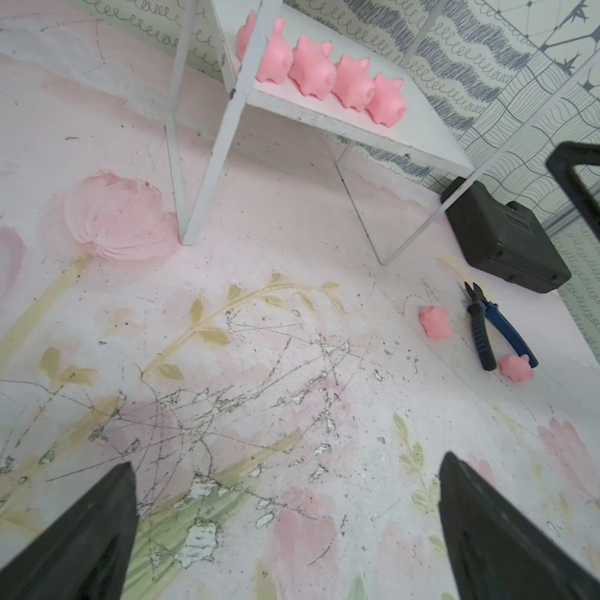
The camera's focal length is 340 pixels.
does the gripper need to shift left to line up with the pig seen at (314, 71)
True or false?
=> False
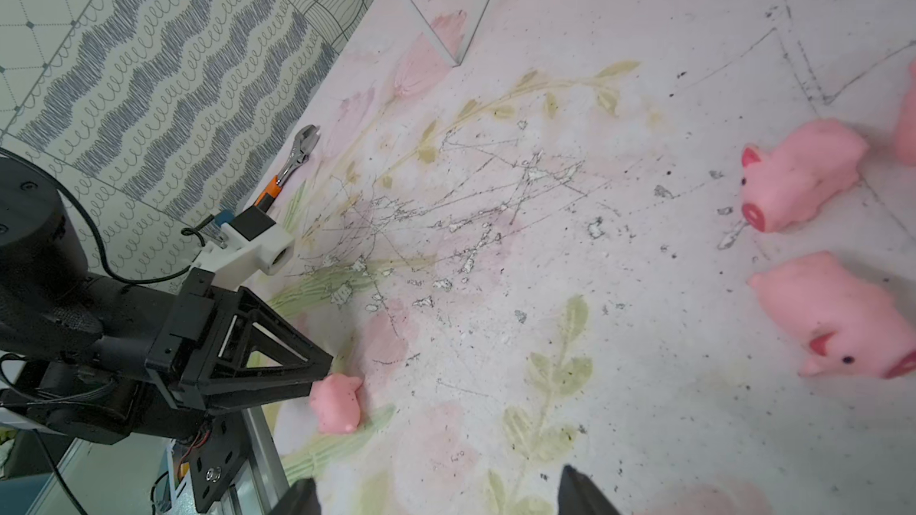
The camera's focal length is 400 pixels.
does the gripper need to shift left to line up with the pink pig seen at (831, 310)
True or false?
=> False
